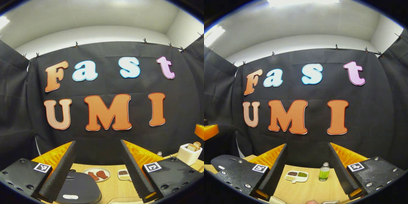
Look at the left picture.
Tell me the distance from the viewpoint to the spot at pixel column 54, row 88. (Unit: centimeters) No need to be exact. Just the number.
83
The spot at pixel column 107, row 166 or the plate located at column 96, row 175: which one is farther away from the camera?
spot at pixel column 107, row 166
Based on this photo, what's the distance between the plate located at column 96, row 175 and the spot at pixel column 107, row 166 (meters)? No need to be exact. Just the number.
0.16
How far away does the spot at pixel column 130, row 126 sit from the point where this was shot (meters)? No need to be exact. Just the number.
0.68
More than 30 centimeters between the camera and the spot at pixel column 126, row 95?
Yep.
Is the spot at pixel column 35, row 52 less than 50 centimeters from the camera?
Nope.
